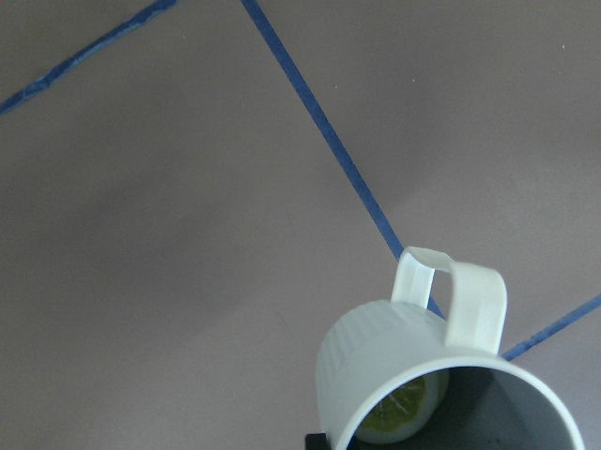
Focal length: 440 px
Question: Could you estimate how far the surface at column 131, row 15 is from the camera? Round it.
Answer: The camera is 33 cm from the surface at column 131, row 15.

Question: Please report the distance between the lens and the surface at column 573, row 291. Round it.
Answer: It's 38 cm away.

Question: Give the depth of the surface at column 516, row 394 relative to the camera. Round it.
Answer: 17 cm or so.

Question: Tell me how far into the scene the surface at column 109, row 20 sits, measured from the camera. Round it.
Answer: It's about 33 cm away.

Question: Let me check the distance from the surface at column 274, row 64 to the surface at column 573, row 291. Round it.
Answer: Close to 32 cm.

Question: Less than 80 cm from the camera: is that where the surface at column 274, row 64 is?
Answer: Yes.

